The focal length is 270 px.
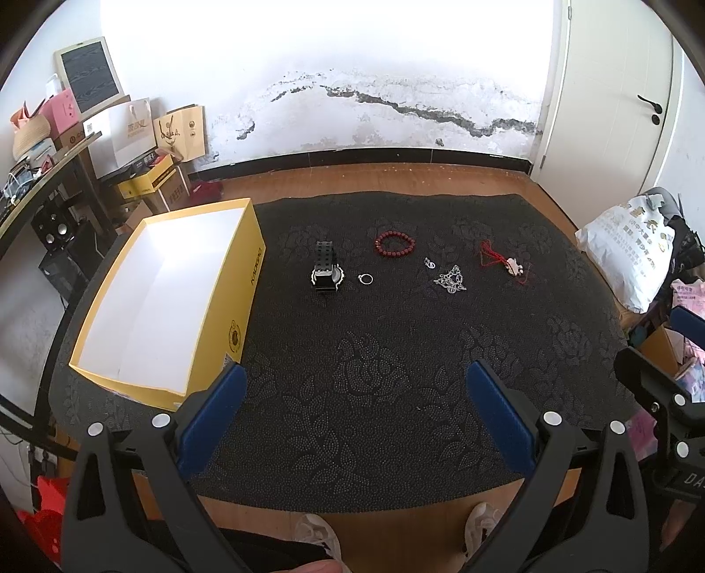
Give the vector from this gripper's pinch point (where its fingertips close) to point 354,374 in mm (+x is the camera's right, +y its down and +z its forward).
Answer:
(2, 73, 188)

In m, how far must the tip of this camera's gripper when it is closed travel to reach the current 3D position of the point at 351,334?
0.22

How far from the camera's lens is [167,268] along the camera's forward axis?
1.443 feet

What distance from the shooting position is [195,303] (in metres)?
0.39

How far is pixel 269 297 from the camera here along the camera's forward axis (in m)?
0.40

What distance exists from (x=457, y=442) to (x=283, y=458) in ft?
0.65

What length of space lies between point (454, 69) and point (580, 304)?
4.985 feet

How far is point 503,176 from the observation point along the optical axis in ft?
5.10

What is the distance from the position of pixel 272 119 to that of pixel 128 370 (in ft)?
5.03

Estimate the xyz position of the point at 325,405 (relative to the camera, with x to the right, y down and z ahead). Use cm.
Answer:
(-3.2, 13.9, 29.3)

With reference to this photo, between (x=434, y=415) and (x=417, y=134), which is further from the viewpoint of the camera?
(x=417, y=134)

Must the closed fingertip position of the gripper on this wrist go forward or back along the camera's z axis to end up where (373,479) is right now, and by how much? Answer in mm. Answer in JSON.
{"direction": "forward", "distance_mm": 105}

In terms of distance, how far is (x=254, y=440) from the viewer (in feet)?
0.86

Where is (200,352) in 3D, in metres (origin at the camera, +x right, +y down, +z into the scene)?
(-0.149, 0.065, 0.228)

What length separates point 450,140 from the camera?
1492 millimetres

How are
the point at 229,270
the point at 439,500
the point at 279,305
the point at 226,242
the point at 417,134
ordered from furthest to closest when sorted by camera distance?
the point at 417,134 → the point at 226,242 → the point at 279,305 → the point at 229,270 → the point at 439,500

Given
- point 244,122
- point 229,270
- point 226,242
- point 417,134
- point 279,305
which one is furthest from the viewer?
point 417,134

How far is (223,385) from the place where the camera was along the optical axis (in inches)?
3.51

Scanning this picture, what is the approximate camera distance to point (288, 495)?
0.22 m

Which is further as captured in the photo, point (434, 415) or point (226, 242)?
point (226, 242)

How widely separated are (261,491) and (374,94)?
67.21 inches

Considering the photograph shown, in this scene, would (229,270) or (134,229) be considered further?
(134,229)

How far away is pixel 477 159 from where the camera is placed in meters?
1.57

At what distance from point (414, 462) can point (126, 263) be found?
521 millimetres

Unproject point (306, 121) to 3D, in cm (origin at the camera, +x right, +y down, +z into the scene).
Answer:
(-27.9, -97.4, 137.5)

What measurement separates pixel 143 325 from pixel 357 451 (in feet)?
1.29

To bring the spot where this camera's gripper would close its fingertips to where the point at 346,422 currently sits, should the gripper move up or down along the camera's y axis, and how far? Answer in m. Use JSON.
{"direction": "down", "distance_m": 0.119}
